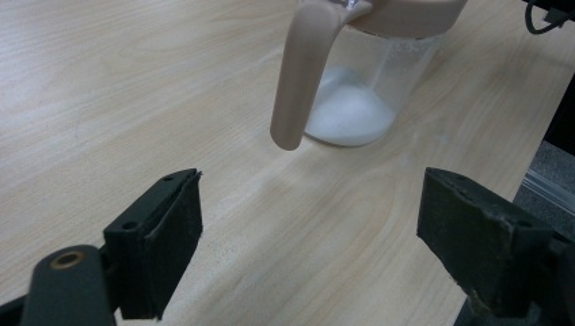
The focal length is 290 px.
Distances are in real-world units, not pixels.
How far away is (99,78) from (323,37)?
16.3 cm

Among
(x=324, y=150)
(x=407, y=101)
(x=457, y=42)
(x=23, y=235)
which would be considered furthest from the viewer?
(x=457, y=42)

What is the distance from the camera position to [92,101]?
181mm

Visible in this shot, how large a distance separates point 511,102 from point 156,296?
11.00 inches

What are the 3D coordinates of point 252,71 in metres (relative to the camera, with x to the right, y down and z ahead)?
(-0.025, -0.068, 0.219)

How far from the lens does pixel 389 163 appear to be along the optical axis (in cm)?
18.1

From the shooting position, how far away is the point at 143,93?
0.191 meters

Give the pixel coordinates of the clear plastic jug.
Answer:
(369,88)

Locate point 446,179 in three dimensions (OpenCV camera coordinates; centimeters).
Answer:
(4.6, 0.5, 8.3)

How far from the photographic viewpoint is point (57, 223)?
13.4 cm

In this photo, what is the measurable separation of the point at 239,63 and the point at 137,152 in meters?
0.103

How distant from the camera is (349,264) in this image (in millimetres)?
140

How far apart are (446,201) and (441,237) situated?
1.1 centimetres

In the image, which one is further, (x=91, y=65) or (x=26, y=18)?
(x=26, y=18)

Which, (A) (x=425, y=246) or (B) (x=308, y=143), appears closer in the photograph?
(A) (x=425, y=246)

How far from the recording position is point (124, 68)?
0.203m

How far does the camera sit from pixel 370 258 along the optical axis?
0.470ft

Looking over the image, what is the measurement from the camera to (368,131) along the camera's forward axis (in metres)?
0.175
